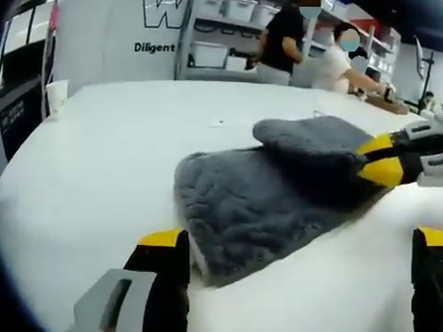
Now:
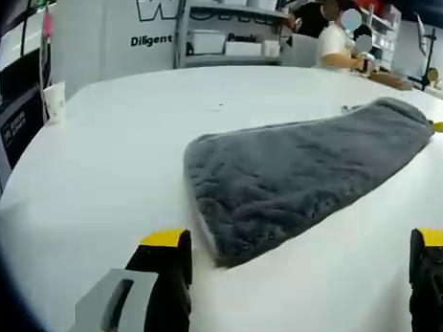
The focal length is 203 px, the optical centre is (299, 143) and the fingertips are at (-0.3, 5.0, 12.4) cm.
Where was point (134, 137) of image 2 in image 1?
[129, 147]
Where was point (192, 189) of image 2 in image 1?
[183, 210]
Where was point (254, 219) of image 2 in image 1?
[242, 241]
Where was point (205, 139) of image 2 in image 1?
[197, 158]
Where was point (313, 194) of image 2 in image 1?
[300, 218]
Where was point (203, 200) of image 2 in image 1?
[193, 221]
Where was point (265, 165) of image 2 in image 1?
[254, 187]
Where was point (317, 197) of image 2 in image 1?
[304, 221]
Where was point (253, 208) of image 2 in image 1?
[241, 230]
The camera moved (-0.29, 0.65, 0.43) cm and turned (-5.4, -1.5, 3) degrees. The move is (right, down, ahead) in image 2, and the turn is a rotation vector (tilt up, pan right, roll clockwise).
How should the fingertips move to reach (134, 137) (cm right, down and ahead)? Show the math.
Same point in image 1: (129, 147)
Lens distortion: too large to triangulate
Depth ≈ 22.5 cm
Right of the camera ≈ -24.2 cm
Down from the camera ≈ -0.9 cm
Offset = (right, down, depth) - fingertips = (-24.2, -0.9, 22.5) - (-0.3, 5.0, 12.4) = (-23.9, -5.9, 10.1) cm
Between the fingers? no
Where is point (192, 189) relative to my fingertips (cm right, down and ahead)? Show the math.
Same point in image 1: (183, 210)
Lens distortion: too large to triangulate
Depth ≈ 15.6 cm
Right of the camera ≈ -9.3 cm
Down from the camera ≈ 4.0 cm
Offset = (right, down, depth) - fingertips = (-9.3, 4.0, 15.6) - (-0.3, 5.0, 12.4) = (-9.0, -1.0, 3.2) cm
Between the fingers? no
